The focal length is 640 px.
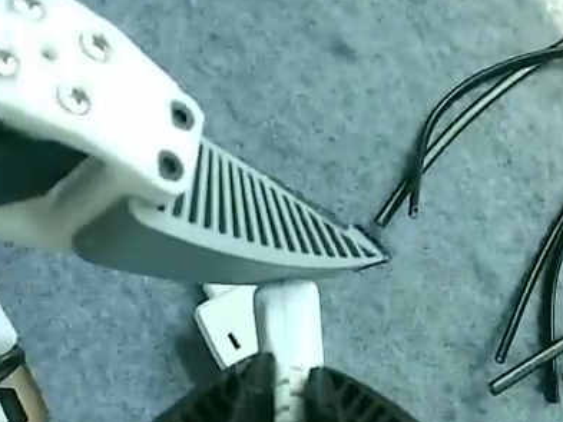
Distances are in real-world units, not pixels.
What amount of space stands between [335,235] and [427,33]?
175 mm

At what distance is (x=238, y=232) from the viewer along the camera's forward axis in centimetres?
12.0

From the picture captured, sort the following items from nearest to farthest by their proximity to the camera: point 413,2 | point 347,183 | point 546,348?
point 546,348
point 347,183
point 413,2

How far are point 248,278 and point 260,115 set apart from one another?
0.151 m

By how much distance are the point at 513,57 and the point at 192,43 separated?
13.5 centimetres

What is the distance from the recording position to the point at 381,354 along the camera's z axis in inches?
9.61

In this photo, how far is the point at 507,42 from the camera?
11.17 inches

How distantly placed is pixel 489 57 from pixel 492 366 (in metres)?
0.134

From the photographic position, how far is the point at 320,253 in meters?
0.133

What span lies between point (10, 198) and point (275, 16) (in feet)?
0.648

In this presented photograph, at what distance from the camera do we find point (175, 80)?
0.274 m

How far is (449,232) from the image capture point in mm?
258

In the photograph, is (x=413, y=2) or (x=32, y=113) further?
(x=413, y=2)

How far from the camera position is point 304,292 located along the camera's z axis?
0.142 meters

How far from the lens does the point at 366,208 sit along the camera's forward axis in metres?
0.261

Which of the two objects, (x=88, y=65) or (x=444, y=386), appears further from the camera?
(x=444, y=386)

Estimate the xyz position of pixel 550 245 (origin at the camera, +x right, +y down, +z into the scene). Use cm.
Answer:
(10.9, 1.4, 25.5)

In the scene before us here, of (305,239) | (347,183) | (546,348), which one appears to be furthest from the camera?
(347,183)

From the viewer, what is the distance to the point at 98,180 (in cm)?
10.5

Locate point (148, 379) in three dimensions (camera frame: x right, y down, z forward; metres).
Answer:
(-0.049, 0.063, 0.241)

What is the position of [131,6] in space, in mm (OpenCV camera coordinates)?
(-62, -85, 283)

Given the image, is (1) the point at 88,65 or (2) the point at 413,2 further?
(2) the point at 413,2

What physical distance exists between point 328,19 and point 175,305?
0.137m
